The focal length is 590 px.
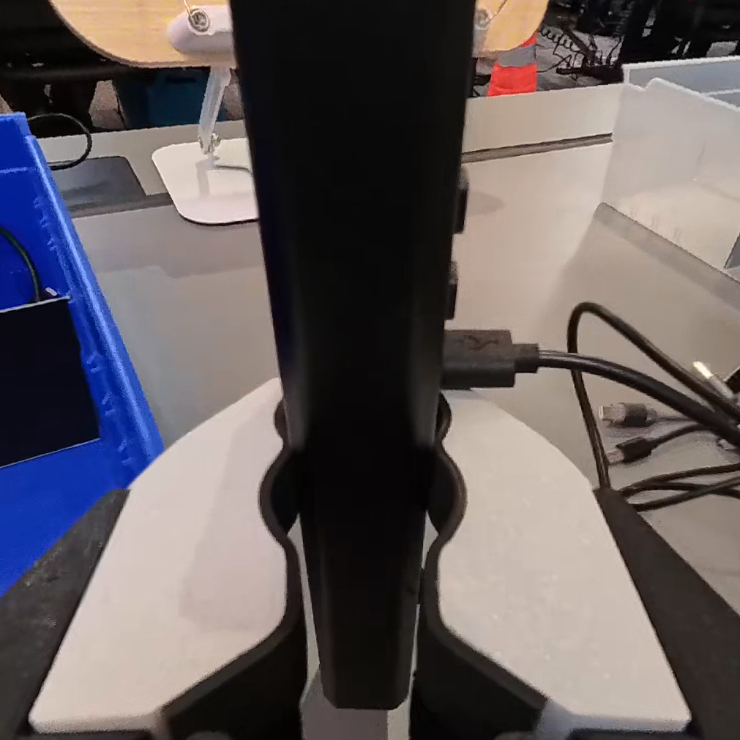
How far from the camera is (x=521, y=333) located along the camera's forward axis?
0.370 meters

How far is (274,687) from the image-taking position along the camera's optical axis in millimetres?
67

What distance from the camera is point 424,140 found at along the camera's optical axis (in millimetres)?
64

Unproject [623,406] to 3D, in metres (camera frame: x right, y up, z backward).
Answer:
(0.135, -0.022, -0.316)

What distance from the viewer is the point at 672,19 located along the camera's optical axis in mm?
2746

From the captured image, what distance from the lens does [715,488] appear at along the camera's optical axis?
27.1 cm

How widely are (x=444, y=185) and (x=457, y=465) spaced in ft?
0.155

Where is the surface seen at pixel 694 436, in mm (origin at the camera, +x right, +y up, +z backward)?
(168, -37, -304)

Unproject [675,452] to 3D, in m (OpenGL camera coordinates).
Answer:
(0.154, -0.044, -0.295)

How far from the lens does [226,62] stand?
38.5 centimetres

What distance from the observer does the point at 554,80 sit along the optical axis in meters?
3.537

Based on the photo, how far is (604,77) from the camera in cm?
356.5

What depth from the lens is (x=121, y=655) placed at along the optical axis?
6.5 centimetres
